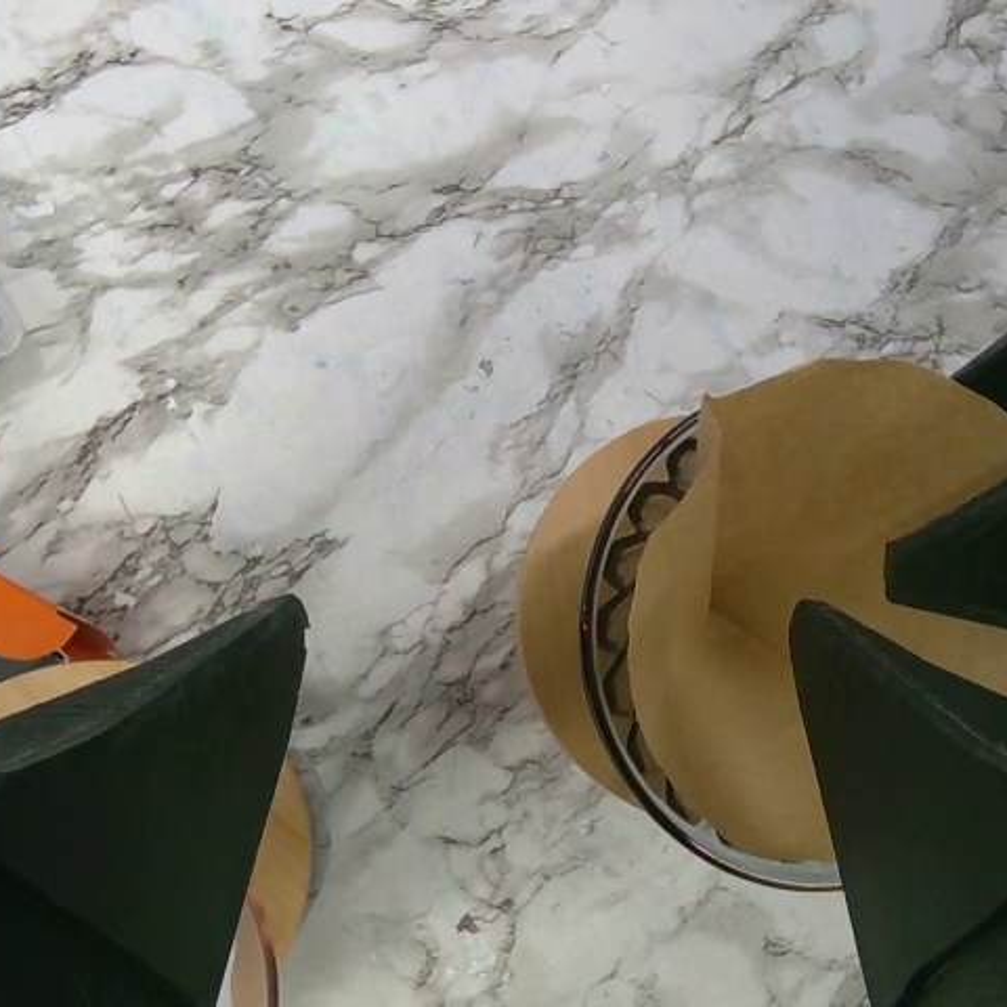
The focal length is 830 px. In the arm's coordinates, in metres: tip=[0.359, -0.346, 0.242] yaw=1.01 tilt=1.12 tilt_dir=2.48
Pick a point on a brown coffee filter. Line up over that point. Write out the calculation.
Brown coffee filter: pixel (831, 460)
Spot straight below the gripper: (467, 672)
Offset right in the picture ≈ 0.061 m
Offset up in the picture ≈ 0.033 m
Picture right, in the arm's axes = (cos(yaw), sin(yaw)) = (cos(1.01), sin(1.01)) = (0.532, 0.847)
Picture up, in the arm's axes = (-sin(yaw), cos(yaw)) = (-0.847, 0.532)
Move = offset right * picture right + offset up * picture up = 0.061 * (0.532, 0.847) + 0.033 * (-0.847, 0.532) = (0.005, 0.069) m
Goal = tip + move = (0.359, -0.346) + (0.005, 0.069) = (0.364, -0.277) m
Length of the move = sqrt(0.005^2 + 0.069^2) = 0.069 m
Lined up already (within 0.02 m)? 0.069 >= 0.02, so no
